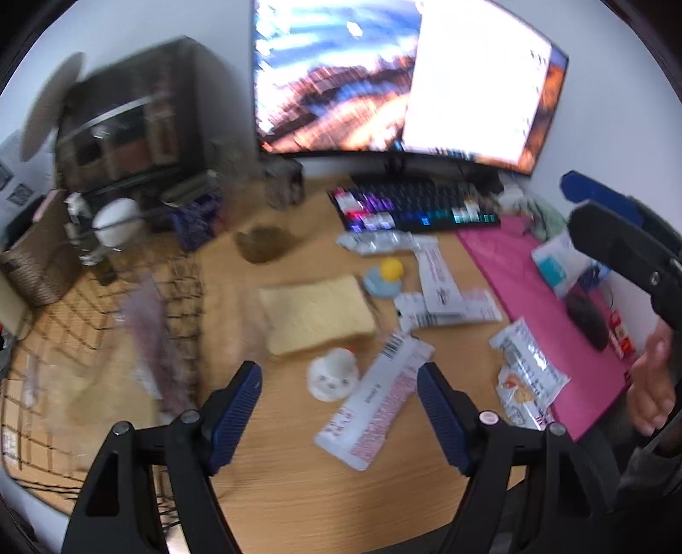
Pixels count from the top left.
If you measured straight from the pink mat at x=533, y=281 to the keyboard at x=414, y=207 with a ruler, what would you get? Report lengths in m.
0.239 metres
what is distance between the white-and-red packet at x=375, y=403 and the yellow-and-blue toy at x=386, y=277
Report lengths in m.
0.139 metres
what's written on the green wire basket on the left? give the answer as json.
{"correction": "the wire basket on the left is black, not green", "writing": "none that can be made out"}
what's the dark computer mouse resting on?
it's resting on the pink mat.
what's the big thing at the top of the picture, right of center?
it's a computer monitor that's switched on.
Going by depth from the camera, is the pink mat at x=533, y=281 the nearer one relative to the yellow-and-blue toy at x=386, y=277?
no
